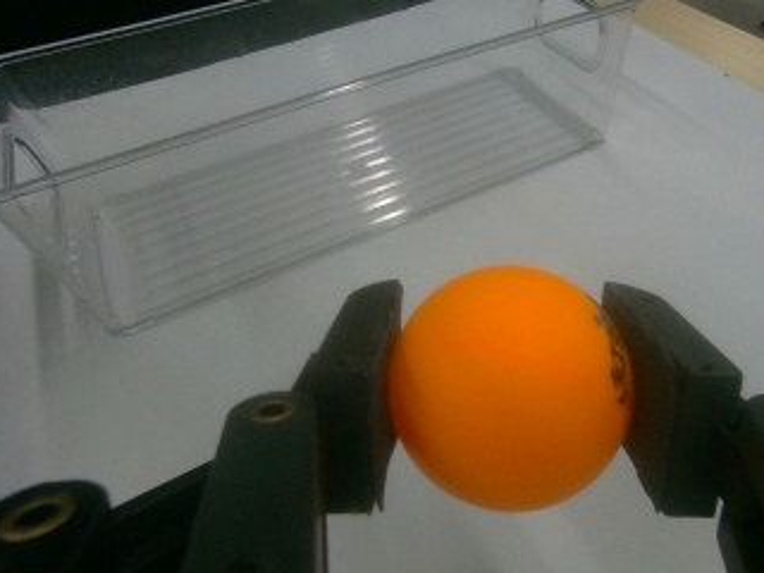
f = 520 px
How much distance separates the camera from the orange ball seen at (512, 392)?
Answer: 6.4 centimeters
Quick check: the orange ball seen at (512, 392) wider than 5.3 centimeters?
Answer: No
